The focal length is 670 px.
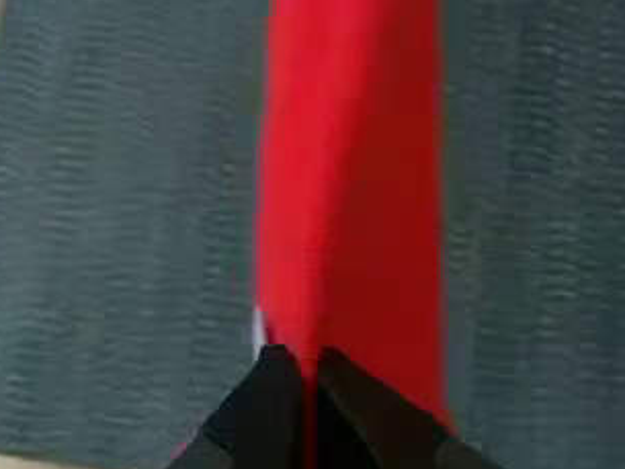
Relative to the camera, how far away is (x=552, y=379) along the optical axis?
263 mm

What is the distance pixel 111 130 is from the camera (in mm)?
279

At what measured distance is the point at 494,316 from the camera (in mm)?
267

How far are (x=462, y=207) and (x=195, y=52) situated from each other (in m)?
0.130

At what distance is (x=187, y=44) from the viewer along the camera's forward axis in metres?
0.286

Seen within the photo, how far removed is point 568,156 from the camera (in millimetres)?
279

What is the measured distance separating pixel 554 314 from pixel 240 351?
12.3 cm

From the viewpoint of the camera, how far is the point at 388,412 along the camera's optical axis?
80 mm

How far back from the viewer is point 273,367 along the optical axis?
0.094 m

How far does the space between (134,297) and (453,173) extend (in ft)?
0.458

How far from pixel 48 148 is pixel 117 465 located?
5.38 inches

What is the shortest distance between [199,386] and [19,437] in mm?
77

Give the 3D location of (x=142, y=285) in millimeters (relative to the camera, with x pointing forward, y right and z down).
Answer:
(267, -70, 21)

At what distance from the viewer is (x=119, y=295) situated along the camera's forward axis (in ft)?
0.874

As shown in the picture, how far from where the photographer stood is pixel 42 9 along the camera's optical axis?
28.9cm

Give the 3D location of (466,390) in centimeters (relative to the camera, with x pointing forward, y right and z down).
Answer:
(26.2, 5.9, 6.0)

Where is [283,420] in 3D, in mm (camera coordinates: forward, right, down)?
(76, -3, 22)

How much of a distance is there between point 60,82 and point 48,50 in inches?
0.66
